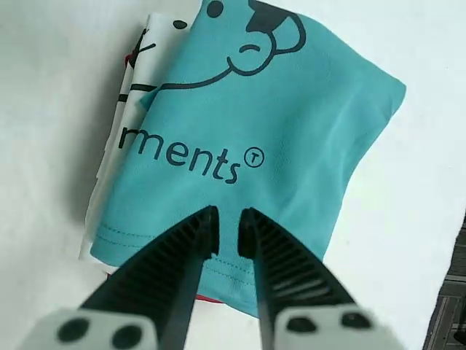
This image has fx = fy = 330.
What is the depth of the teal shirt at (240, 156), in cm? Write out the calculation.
True size ~ 12.4 cm
Endpoints: (148, 110), (339, 207)
Size in pixels = sqrt((339 - 148)**2 + (207 - 110)**2) = 214 px
Distance = focal length * true size / size in pixels = 330 * 12.4 / 214 = 19.1 cm
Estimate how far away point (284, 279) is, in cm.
9.2
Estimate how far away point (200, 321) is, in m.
0.275
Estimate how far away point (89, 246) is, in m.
0.186
